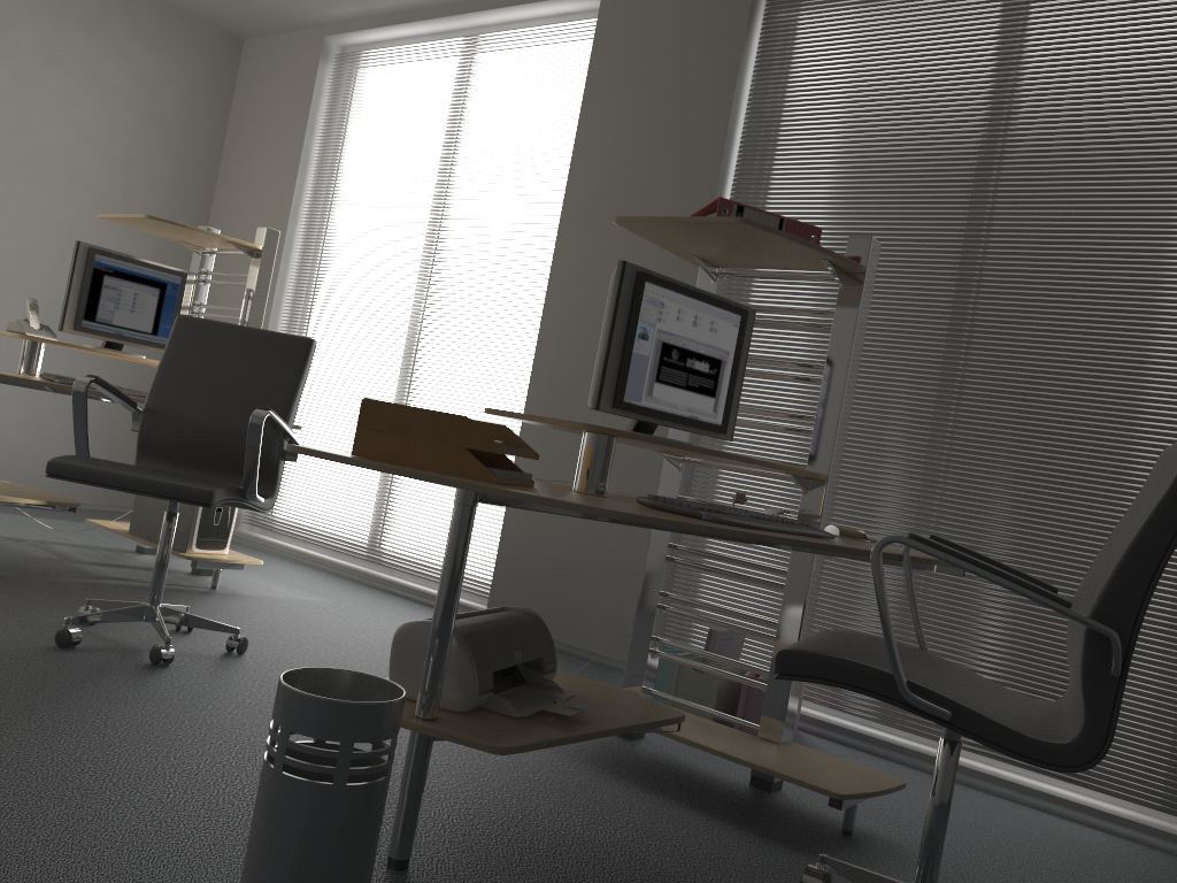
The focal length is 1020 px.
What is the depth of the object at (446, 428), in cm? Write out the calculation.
Edge pixels: (356, 439), (538, 454)
Real size ~ 37.2 cm
Size in pixels = sqrt((538 - 356)**2 + (454 - 439)**2) = 183 px
Distance = focal length * real size / size in pixels = 1020 * 37.2 / 183 = 207.3 cm
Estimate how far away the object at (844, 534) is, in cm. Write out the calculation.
Edge pixels: (823, 529), (868, 536)
Real size ~ 11.9 cm
Size in pixels = sqrt((868 - 823)**2 + (536 - 529)**2) = 46 px
Distance = focal length * real size / size in pixels = 1020 * 11.9 / 46 = 263.9 cm
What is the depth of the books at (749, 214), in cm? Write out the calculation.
Edge pixels: (701, 208), (821, 235)
Real size ~ 34.3 cm
Size in pixels = sqrt((821 - 701)**2 + (235 - 208)**2) = 123 px
Distance = focal length * real size / size in pixels = 1020 * 34.3 / 123 = 284.4 cm
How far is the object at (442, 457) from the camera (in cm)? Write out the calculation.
Edge pixels: (353, 444), (531, 476)
Real size ~ 36.7 cm
Size in pixels = sqrt((531 - 353)**2 + (476 - 444)**2) = 181 px
Distance = focal length * real size / size in pixels = 1020 * 36.7 / 181 = 206.8 cm
